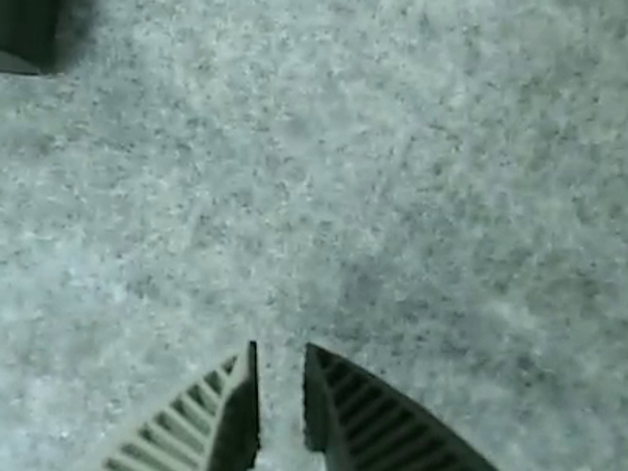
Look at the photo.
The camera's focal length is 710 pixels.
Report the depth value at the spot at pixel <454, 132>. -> The camera is 13.9 cm from the spot at pixel <454, 132>.
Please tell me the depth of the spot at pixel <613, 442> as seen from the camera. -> Depth: 14.2 cm.
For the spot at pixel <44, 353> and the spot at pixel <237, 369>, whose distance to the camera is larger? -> My answer is the spot at pixel <44, 353>.
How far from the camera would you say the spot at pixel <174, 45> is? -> Close to 14.0 cm.
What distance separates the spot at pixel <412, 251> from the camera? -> Around 14.0 cm.
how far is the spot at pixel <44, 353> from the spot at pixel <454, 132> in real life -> Approximately 9.3 cm.
